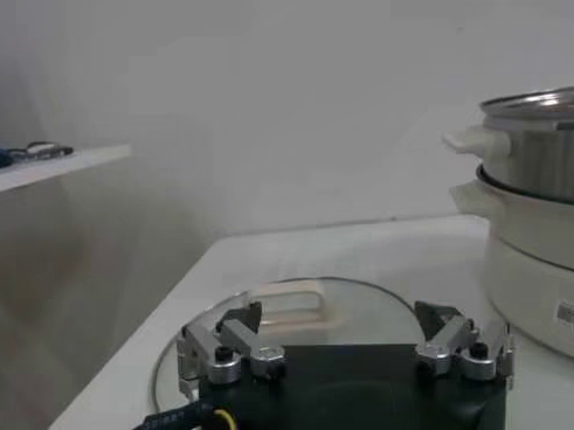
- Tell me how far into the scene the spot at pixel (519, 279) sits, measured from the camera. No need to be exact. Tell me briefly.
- About 34 cm.
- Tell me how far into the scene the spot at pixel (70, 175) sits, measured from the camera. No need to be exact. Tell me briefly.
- About 82 cm.
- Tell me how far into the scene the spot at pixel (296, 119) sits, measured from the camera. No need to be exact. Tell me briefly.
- About 71 cm.
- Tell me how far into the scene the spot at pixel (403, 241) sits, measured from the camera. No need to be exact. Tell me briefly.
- About 63 cm.
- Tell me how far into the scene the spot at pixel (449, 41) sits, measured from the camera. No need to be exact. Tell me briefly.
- About 62 cm.
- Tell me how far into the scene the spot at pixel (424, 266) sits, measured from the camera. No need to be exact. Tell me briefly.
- About 53 cm.
